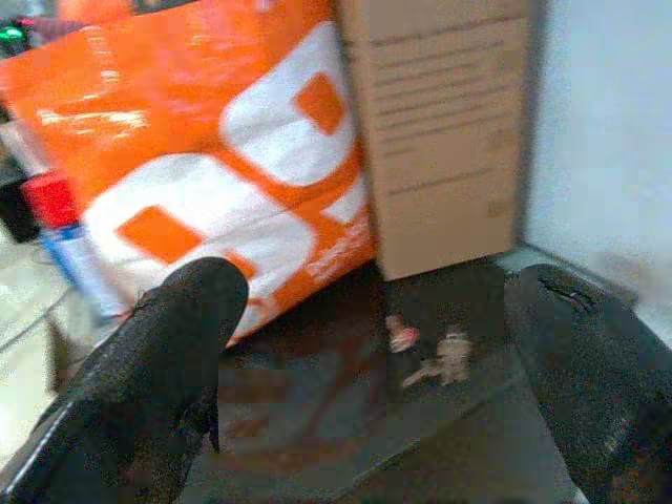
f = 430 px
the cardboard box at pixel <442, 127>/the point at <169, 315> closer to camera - the point at <169, 315>
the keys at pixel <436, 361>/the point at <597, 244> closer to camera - the keys at pixel <436, 361>
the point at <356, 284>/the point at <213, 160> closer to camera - the point at <213, 160>
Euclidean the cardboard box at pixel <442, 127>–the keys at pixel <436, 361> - 23 cm
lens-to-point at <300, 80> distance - 39 cm
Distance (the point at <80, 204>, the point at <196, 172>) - 11 cm
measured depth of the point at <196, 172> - 39 cm
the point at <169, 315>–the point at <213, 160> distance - 34 cm
